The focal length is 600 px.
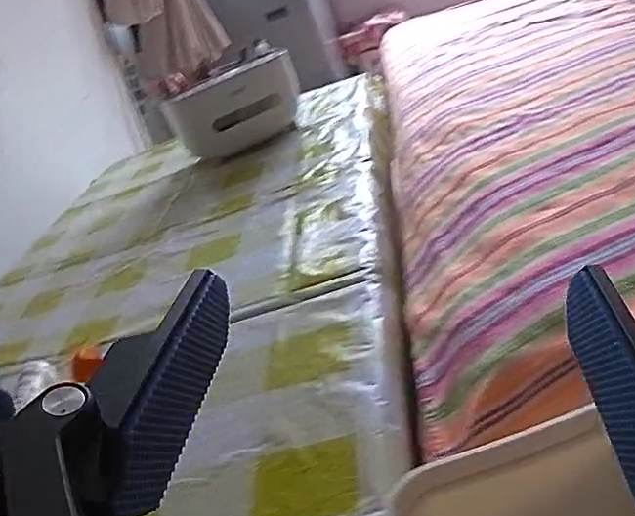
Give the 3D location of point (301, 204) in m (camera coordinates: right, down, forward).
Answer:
(-0.017, -0.056, 0.634)

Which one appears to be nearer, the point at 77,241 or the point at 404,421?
the point at 404,421

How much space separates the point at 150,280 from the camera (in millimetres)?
601

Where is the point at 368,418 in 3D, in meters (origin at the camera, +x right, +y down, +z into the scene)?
(0.026, 0.089, 0.322)

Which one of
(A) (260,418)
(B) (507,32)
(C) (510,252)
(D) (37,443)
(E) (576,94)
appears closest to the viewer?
(D) (37,443)

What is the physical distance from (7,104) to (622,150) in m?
1.214

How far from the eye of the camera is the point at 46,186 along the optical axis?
1269 mm

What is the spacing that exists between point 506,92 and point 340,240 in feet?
1.073

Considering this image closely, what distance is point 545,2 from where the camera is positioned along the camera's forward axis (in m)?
1.094

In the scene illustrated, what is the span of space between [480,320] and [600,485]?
0.456 ft

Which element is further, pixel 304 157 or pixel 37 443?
pixel 304 157

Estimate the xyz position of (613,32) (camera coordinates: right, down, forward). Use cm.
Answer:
(41.5, -30.6, 72.9)

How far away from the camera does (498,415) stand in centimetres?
30.9

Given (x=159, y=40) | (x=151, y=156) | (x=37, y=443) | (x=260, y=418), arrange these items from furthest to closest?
(x=159, y=40)
(x=151, y=156)
(x=260, y=418)
(x=37, y=443)

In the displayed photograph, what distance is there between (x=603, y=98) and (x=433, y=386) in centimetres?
36.6

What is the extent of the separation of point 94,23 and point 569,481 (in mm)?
1769

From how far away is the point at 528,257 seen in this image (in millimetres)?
382

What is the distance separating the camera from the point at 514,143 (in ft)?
1.777

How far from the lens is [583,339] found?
0.352ft

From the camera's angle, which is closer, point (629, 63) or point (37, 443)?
point (37, 443)

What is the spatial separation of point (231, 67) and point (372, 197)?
1.613 feet

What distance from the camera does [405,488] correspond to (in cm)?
25.7

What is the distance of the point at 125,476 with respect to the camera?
0.078 metres
